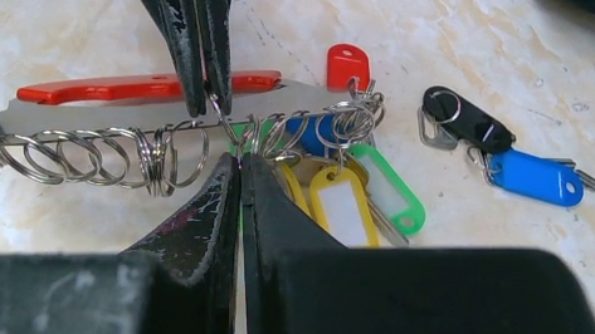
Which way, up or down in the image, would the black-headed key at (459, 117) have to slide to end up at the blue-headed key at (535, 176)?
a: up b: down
b
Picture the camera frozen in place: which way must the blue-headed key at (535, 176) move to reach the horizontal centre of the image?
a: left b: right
a
